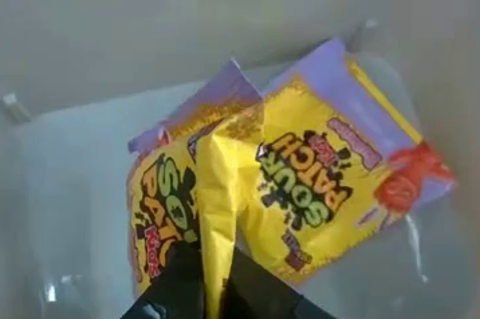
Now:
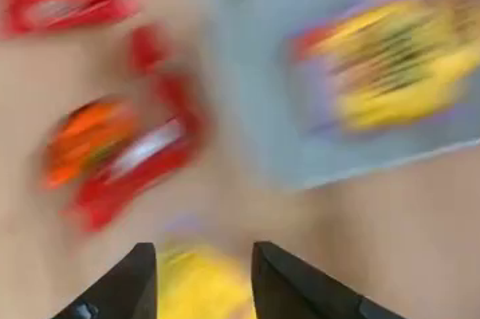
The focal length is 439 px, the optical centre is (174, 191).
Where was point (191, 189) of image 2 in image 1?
out of view
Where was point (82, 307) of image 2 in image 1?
on the gripper
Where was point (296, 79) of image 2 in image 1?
[97, 247]
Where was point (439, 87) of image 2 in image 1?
hidden
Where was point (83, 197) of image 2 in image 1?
out of view
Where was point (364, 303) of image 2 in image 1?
on the gripper
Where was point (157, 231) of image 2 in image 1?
out of view
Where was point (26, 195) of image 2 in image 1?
out of view
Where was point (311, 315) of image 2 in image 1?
on the gripper
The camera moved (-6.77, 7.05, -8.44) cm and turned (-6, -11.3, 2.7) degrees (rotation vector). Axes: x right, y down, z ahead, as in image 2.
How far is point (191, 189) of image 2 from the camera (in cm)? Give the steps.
Match in image 1: out of view, so can't triangulate
Depth by eye ≈ 26.7 cm
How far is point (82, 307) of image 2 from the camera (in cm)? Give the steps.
Match in image 1: it moves with the camera, so can't triangulate
Depth by eye ≈ 7.0 cm
